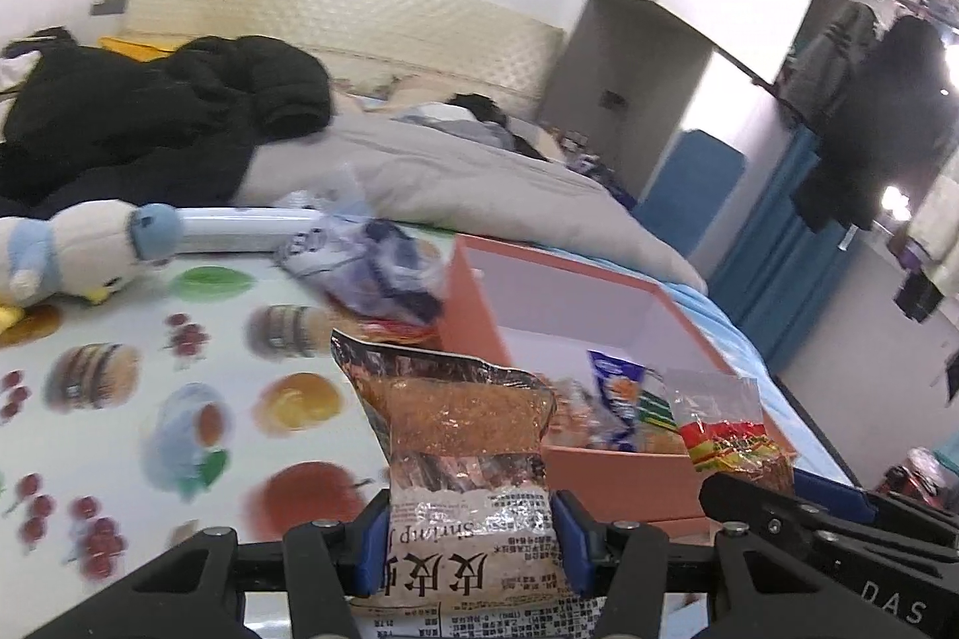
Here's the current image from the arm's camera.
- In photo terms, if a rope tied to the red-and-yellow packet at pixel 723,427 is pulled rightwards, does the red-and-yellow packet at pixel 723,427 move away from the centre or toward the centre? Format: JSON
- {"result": "away from the centre"}
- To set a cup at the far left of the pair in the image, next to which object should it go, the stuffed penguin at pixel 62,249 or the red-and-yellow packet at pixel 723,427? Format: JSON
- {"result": "the stuffed penguin"}
